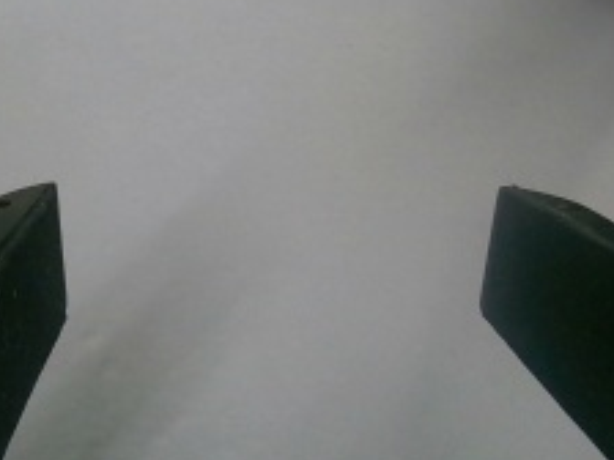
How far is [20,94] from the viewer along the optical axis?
0.16 metres

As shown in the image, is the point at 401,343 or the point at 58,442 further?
the point at 401,343

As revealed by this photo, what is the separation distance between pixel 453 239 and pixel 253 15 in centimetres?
10.6

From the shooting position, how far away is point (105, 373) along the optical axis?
140mm

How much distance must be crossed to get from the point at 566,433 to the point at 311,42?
0.15 m

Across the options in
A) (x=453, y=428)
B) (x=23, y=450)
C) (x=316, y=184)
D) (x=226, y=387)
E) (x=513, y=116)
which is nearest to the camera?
(x=23, y=450)

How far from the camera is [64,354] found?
0.14m

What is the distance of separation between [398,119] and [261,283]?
0.09 m

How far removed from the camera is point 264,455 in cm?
14.7

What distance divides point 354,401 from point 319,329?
0.02 metres

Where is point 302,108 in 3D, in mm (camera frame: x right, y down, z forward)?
(-2, -41, 203)

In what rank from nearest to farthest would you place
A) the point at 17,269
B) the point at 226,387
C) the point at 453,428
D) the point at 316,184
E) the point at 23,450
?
the point at 17,269
the point at 23,450
the point at 226,387
the point at 453,428
the point at 316,184

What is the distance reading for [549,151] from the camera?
24.0cm

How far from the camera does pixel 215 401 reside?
148 millimetres

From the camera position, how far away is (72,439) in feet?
0.43

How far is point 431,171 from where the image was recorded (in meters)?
0.21

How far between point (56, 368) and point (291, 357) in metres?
0.06

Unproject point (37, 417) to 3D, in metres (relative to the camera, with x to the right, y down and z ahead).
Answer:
(-0.062, 0.043, 0.129)

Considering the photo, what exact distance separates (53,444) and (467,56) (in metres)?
0.21

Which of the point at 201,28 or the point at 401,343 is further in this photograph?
the point at 201,28

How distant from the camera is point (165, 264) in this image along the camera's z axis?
15.8 centimetres

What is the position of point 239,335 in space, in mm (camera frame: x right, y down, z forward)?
(-18, 28, 158)

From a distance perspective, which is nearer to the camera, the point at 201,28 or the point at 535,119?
the point at 201,28
